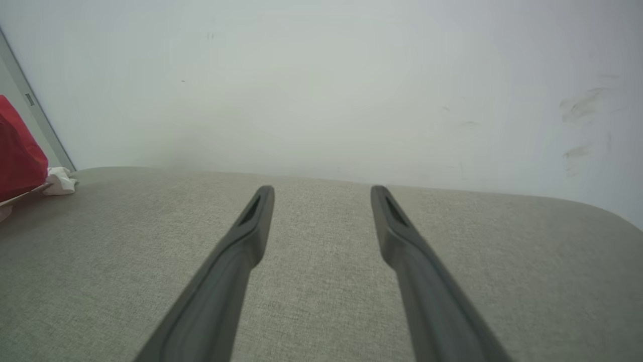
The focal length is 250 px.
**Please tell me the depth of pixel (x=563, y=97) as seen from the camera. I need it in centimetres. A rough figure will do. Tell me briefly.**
Pixel (x=563, y=97) is at a depth of 43 cm.

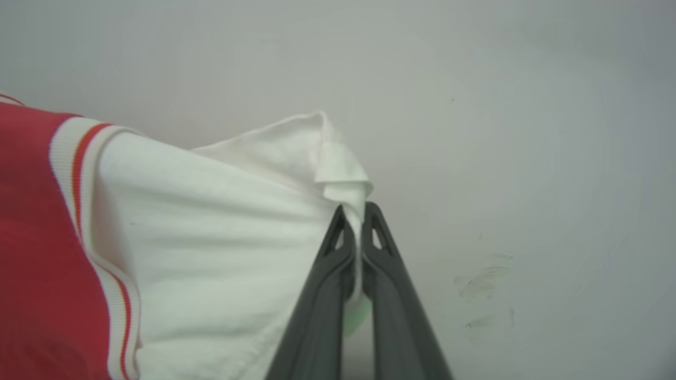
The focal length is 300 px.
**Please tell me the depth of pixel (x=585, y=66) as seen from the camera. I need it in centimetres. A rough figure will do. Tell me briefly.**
Pixel (x=585, y=66) is at a depth of 26 cm.

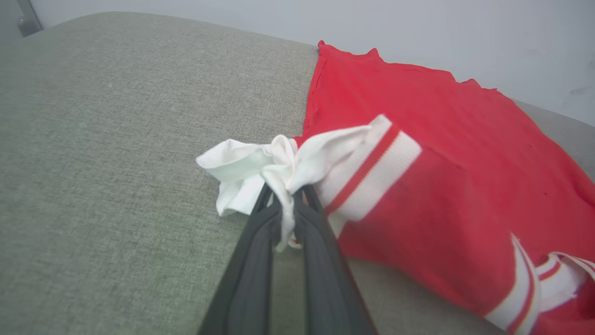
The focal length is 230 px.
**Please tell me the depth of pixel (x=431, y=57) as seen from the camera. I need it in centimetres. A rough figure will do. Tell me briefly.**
Pixel (x=431, y=57) is at a depth of 55 cm.

